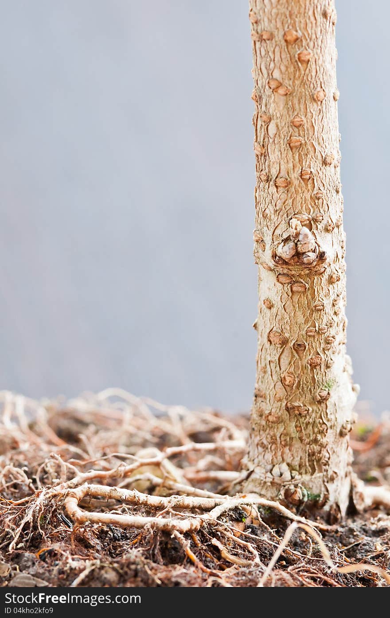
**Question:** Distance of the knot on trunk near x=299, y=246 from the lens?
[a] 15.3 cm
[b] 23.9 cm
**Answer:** b

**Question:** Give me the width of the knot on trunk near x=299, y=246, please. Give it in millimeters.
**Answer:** 15 mm

